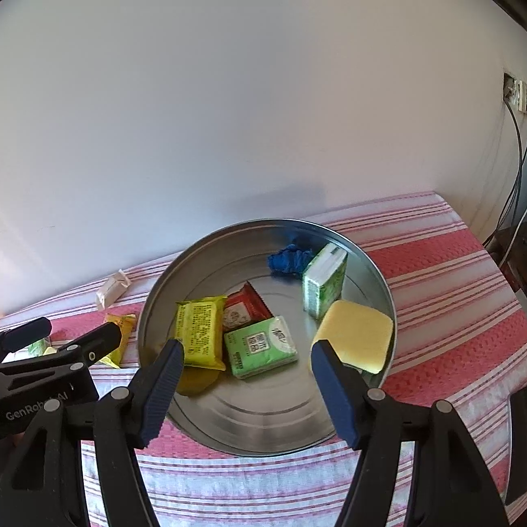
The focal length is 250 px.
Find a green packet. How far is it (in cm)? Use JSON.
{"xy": [262, 346], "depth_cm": 23.2}
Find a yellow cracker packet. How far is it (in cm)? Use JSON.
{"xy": [199, 319], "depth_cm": 24.1}
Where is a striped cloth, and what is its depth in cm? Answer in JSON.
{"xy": [449, 277], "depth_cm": 24.9}
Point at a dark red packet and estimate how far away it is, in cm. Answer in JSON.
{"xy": [244, 308], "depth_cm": 26.3}
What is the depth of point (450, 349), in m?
0.20
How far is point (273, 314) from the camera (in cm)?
28.4
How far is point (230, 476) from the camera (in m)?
0.18
